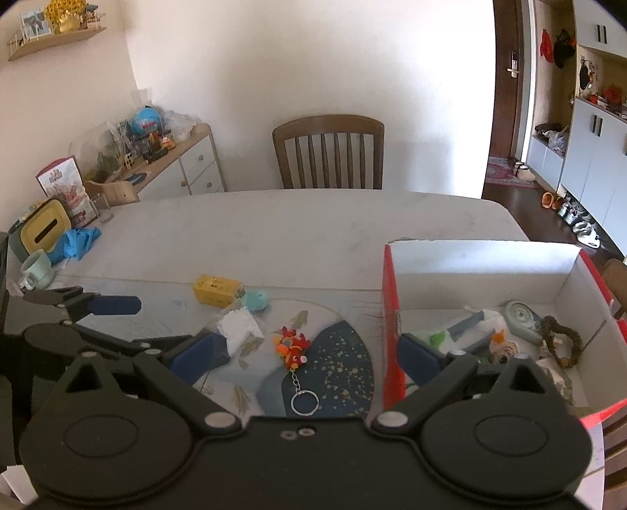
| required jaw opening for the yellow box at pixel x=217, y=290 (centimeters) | 4.2 |
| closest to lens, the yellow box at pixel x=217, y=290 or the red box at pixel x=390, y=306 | red box |
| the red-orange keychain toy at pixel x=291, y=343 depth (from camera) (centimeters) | 33.5 |
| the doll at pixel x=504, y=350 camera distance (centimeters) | 23.8 |
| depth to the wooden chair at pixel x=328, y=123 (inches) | 42.1 |
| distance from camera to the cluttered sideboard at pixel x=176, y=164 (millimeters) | 972 |
